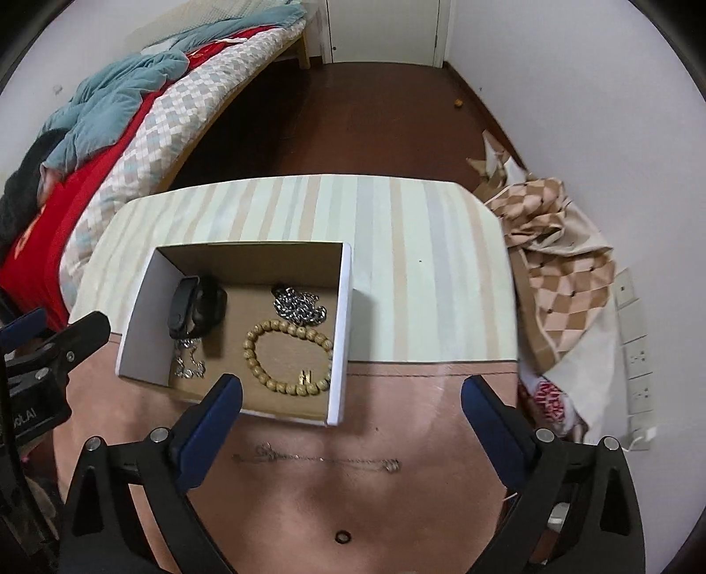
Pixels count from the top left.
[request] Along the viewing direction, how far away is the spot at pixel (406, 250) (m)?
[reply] Roughly 0.258 m.
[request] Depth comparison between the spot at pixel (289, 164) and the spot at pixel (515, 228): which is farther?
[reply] The spot at pixel (289, 164).
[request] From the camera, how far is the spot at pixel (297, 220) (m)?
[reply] Roughly 0.278 m.
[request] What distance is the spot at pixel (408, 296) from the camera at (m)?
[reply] Roughly 0.239 m.
